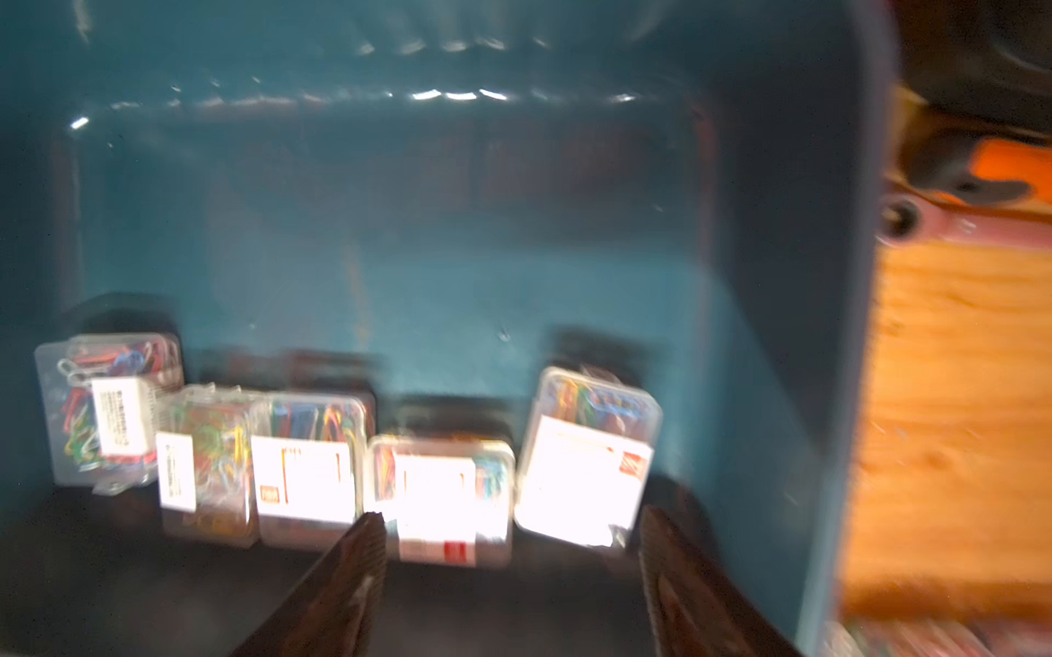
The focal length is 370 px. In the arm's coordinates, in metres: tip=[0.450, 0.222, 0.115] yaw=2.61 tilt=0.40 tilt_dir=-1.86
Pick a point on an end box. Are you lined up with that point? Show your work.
End box: at (587, 455)
Going straight down, the gripper lands at: (533, 430)
Gap right in the picture ≈ 0.024 m
Gap up in the picture ≈ -0.010 m
Picture right, in the arm's axes = (cos(yaw), sin(yaw)) = (cos(2.61), sin(2.61)) = (-0.862, 0.507)
Picture up, in the arm's axes = (-sin(yaw), cos(yaw)) = (-0.507, -0.862)
Move = gap right * picture right + gap up * picture up = 0.024 * (-0.862, 0.507) + (-0.010) * (-0.507, -0.862) = (-0.016, 0.021) m
Target = tip + move = (0.450, 0.222) + (-0.016, 0.021) = (0.434, 0.243) m
Length of the move = sqrt((-0.016)^2 + 0.021^2) = 0.026 m
Lined up (within 0.02 m)? 0.026 >= 0.02, so no
